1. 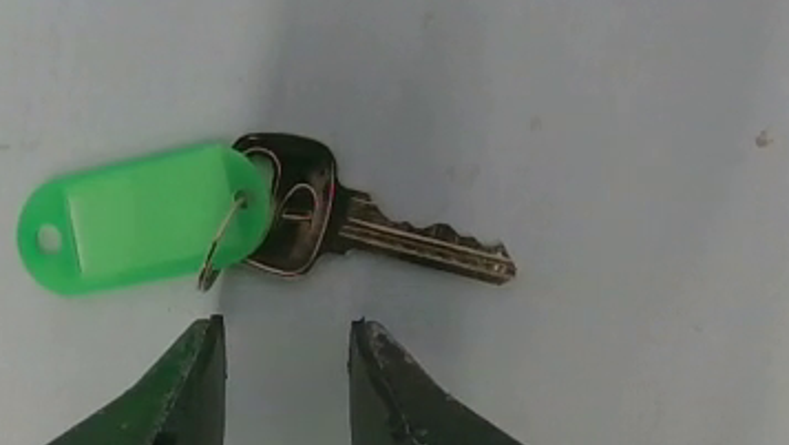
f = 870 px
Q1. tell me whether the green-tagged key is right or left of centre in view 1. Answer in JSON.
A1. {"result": "left"}

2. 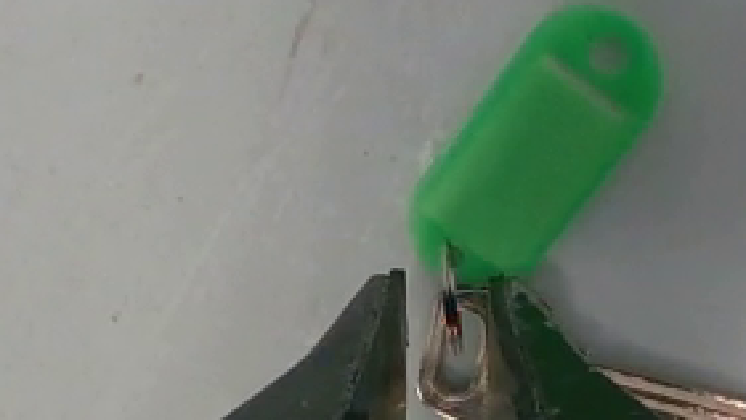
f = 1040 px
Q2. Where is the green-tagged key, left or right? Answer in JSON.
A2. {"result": "right"}

